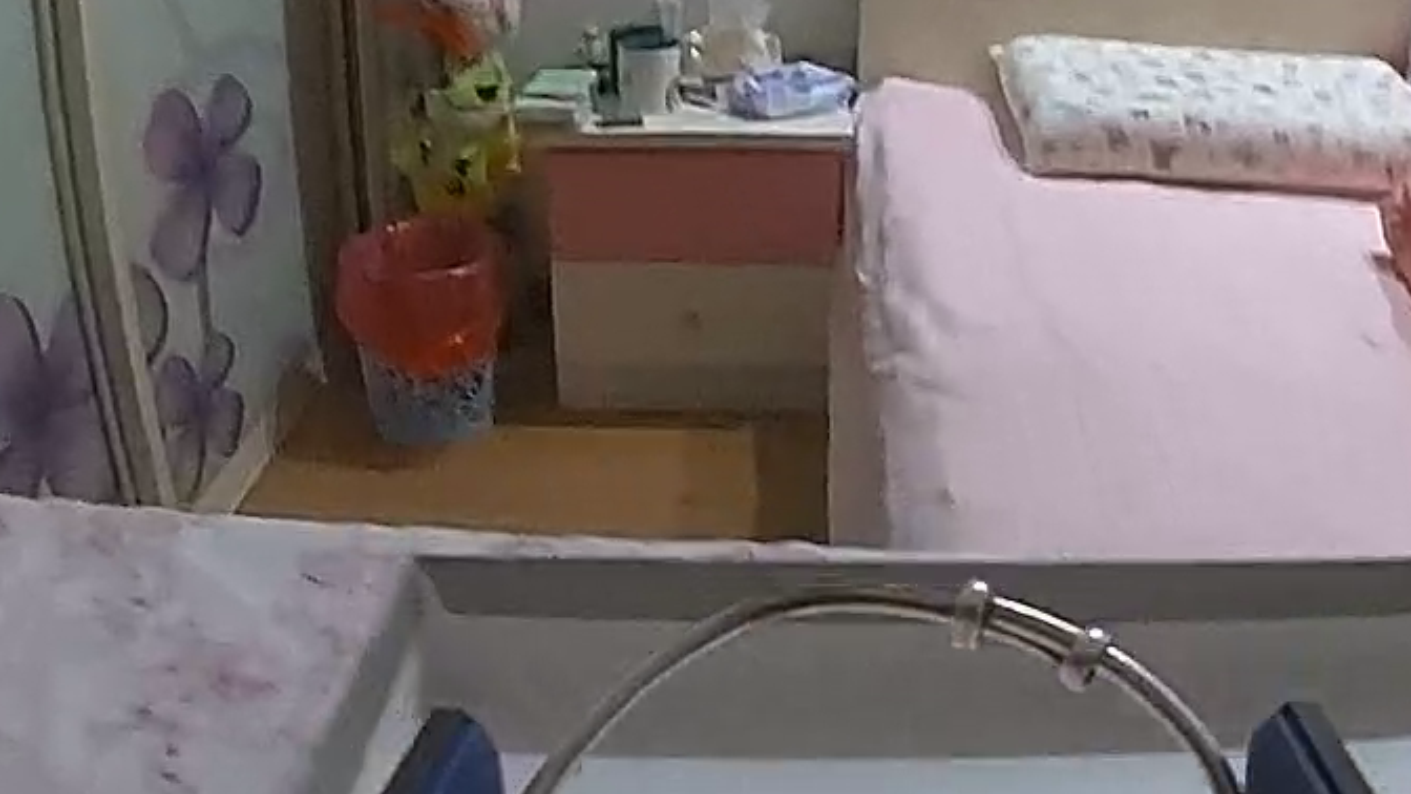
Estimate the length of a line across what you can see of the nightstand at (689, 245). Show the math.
Physical size ≈ 46.3 cm
Edges: (687, 409), (691, 107)
Size in pixels = √((691 - 687)² + (409 - 107)²) = 302 px
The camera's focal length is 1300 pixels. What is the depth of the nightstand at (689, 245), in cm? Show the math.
Distance from the camera = focal length · physical size / size in pixels = 1300 · 46.3 / 302 = 199.3 cm
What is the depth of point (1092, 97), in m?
1.723
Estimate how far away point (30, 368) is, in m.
1.203
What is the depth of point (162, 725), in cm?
25.2
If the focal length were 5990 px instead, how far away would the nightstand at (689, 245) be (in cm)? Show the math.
Distance from the camera = focal length · physical size / size in pixels = 5990 · 46.3 / 302 = 918.3 cm
